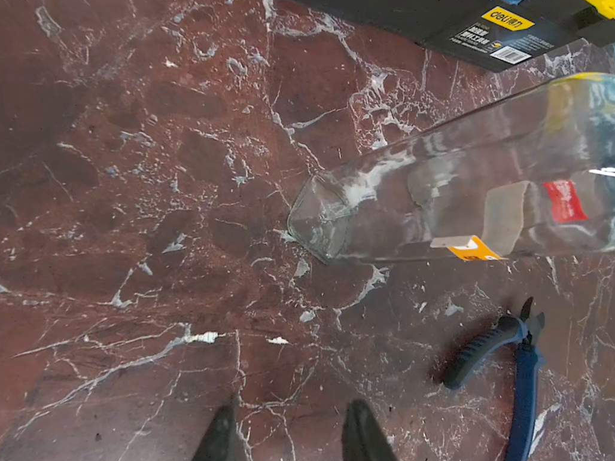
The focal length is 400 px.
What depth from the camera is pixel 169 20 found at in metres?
0.26

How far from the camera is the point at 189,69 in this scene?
0.26m

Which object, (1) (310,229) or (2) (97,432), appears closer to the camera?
(2) (97,432)

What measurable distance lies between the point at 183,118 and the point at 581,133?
8.48 inches

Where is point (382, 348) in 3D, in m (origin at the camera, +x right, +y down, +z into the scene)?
(0.058, 0.086, 0.332)

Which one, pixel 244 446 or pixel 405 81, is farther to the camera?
pixel 405 81

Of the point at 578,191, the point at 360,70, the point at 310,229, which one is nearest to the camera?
the point at 578,191

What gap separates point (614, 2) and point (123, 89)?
37.4 cm

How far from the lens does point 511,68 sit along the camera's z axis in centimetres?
48.5

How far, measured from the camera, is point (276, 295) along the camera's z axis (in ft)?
0.93

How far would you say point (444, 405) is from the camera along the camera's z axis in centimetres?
36.3

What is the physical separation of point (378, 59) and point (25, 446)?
1.177 ft

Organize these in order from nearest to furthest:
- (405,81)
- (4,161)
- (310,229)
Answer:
(4,161)
(310,229)
(405,81)

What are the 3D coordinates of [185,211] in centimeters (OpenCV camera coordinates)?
(-7.9, -1.2, 25.4)

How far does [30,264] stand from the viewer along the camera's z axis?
0.21 meters

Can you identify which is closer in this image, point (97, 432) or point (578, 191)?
point (578, 191)

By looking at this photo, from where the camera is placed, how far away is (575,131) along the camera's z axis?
146 millimetres

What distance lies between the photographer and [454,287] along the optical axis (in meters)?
0.39

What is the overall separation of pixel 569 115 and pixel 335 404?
0.23m

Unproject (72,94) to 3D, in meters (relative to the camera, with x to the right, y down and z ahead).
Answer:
(-0.137, -0.074, 0.223)

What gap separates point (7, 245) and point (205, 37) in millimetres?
172

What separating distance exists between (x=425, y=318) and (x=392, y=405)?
0.07 meters

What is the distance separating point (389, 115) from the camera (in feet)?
1.19
